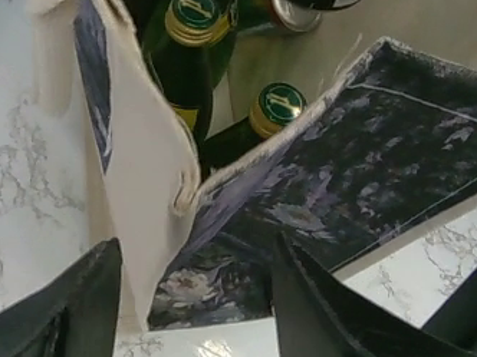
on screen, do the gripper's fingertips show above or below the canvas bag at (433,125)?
below
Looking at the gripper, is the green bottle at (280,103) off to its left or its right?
right
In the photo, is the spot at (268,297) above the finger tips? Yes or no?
no
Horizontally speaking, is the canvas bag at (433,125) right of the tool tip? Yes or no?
yes
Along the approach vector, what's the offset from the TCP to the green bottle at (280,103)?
approx. 14cm
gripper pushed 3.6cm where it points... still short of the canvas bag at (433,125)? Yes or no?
yes
